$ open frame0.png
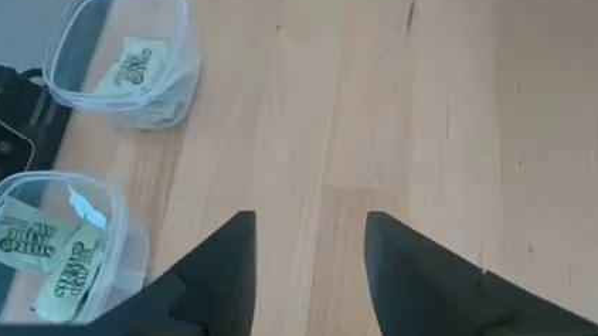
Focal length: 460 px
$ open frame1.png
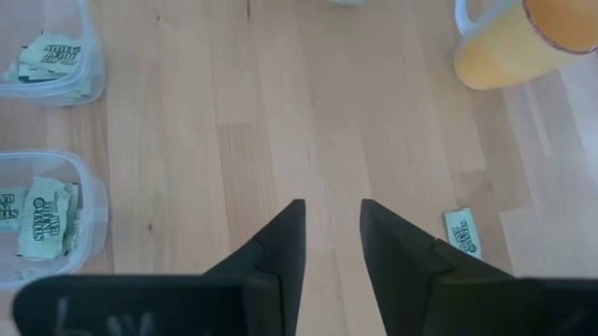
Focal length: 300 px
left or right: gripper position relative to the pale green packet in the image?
Right.

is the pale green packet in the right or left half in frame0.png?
Left.

